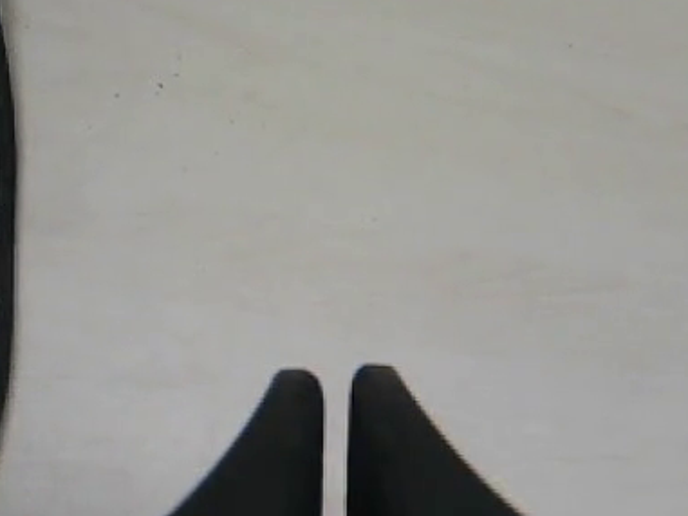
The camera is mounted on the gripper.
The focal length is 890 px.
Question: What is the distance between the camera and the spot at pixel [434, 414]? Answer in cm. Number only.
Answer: 28.4

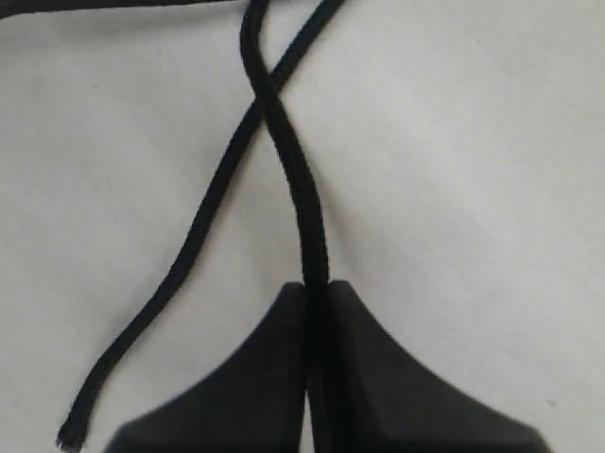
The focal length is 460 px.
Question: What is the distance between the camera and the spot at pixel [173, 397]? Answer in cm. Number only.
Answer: 19.2

